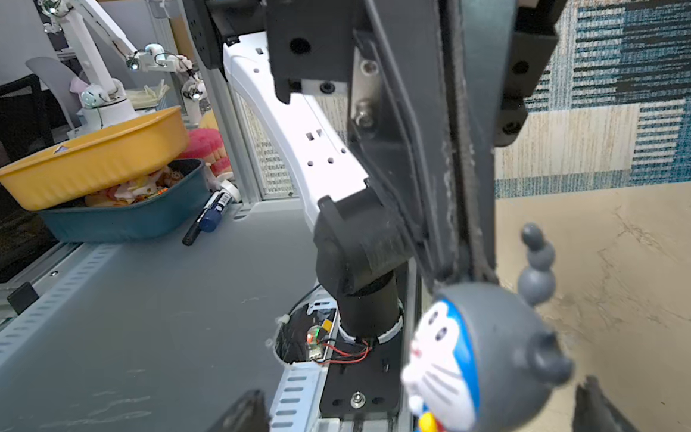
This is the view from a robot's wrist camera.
**Could you tell me how far apart the spot at 452,36 and the spot at 448,292 really are (cm)?**
6.5 centimeters.

**The spot at 286,284: less than 100 centimeters from camera? Reply YES or NO.**
YES.

**I need to know which of the spot at 194,374 and the spot at 448,292 is farther from the camera.**
The spot at 194,374.

**Report the depth value at the spot at 377,34. I need it in cm.**
10.2 centimeters.

